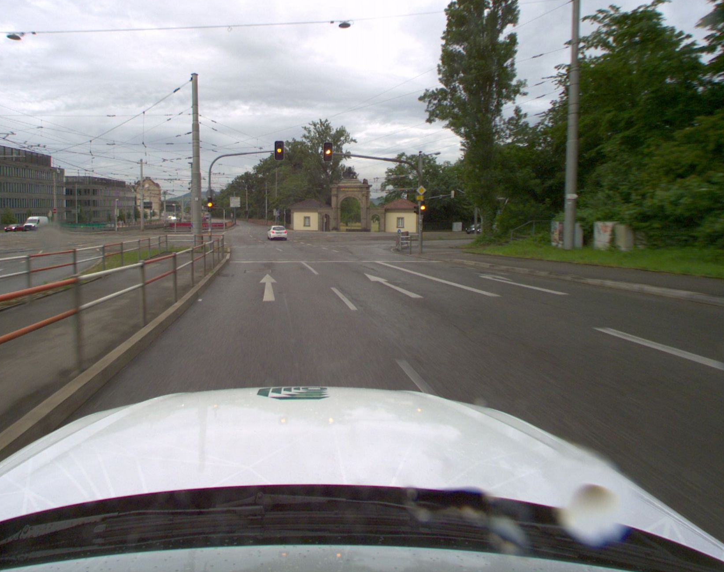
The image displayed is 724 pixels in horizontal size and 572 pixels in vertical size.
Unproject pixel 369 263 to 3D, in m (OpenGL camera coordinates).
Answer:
(0.15, 0.98, -18.94)

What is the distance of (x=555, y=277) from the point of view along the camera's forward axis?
1350cm

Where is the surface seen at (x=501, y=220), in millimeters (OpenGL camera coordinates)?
(9658, 4786, -32588)

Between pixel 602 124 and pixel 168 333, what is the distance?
93.1 ft

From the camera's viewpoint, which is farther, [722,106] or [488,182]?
[488,182]

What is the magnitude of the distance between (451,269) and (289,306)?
9.50 meters

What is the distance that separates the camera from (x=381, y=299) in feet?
31.8

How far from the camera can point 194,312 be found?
7904mm

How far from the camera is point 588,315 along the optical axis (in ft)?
27.1

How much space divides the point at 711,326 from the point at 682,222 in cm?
1025

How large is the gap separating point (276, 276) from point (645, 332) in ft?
30.5

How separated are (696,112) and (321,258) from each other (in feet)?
57.4

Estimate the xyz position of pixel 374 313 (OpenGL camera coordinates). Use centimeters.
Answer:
(15, -47, -802)

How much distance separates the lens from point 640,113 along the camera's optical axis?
23.0 m

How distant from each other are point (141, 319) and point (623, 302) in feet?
30.0

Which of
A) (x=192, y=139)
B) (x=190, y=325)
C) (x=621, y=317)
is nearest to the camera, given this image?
(x=190, y=325)

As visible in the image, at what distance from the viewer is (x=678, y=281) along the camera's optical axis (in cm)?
1169

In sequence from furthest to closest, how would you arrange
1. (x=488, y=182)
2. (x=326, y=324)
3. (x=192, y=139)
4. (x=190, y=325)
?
(x=488, y=182) > (x=192, y=139) > (x=326, y=324) > (x=190, y=325)

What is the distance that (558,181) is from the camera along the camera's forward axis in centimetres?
3010

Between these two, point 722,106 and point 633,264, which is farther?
point 722,106

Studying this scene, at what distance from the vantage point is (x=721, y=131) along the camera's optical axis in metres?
18.7

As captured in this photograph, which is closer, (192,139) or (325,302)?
(325,302)

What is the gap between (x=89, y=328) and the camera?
19.4 feet
